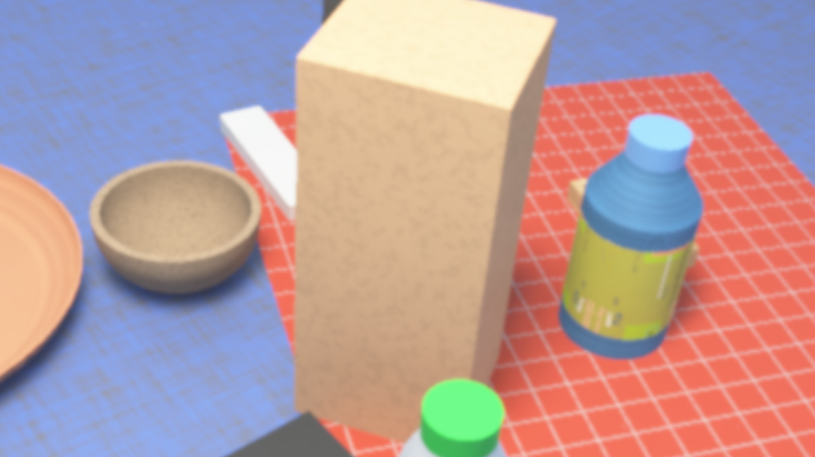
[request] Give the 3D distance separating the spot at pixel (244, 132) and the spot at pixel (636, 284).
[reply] Approx. 278 millimeters.
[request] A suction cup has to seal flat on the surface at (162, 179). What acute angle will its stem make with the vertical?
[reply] Approx. 83 deg.
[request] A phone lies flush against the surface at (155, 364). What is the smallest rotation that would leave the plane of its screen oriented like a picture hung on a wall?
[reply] Approx. 90 deg.
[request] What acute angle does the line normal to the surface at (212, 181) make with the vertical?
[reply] Approx. 82 deg.
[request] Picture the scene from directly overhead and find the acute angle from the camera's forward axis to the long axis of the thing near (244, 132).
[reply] Approx. 32 deg.
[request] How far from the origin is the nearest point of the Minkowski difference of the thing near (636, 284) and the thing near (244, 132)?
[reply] Approx. 149 millimeters.
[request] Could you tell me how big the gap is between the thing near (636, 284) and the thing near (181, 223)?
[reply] Approx. 164 millimeters.
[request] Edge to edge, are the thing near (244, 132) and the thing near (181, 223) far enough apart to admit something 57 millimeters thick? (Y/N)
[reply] N.
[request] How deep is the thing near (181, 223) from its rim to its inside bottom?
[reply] Approx. 38 millimeters.
